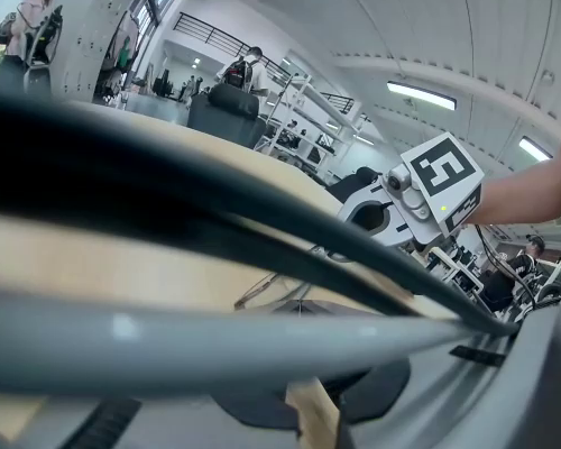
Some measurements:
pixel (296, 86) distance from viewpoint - 261.2 centimeters
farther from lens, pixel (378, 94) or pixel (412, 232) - Pixel (378, 94)
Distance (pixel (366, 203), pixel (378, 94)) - 447.1 centimeters
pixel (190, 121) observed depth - 93.0 centimeters
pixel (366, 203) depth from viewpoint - 20.4 centimeters
